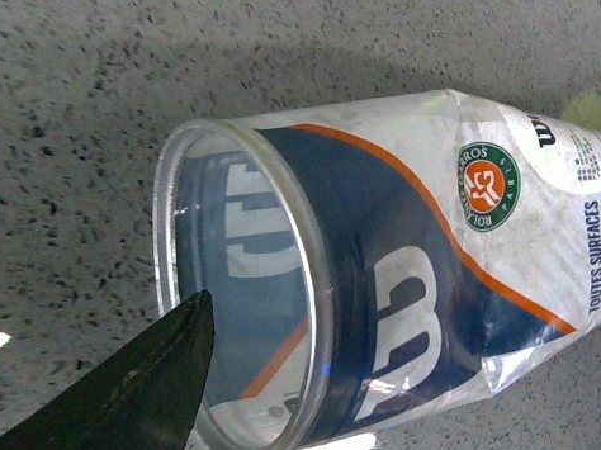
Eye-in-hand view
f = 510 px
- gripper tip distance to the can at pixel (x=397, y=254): 1.6 cm
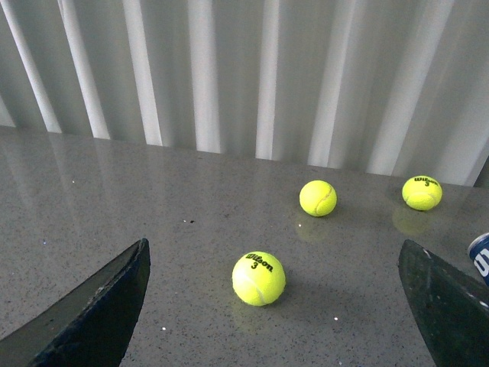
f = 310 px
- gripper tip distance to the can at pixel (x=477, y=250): 44.6 cm
